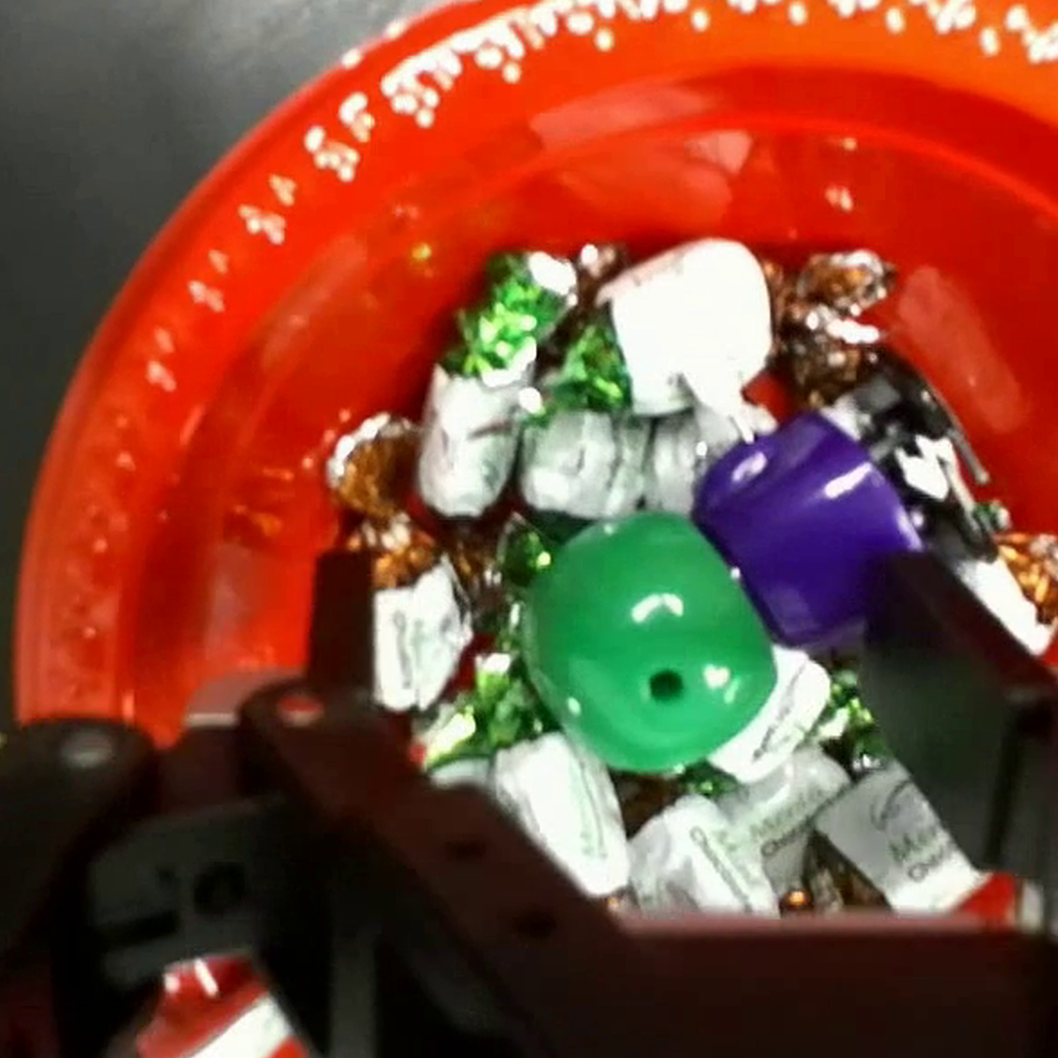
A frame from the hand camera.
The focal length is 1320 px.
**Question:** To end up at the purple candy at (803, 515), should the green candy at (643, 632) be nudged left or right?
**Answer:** Right.

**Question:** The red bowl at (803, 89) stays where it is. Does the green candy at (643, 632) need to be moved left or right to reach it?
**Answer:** Right.

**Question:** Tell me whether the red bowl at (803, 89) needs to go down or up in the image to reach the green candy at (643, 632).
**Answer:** Down.

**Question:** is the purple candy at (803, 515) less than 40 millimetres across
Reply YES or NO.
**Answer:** YES.

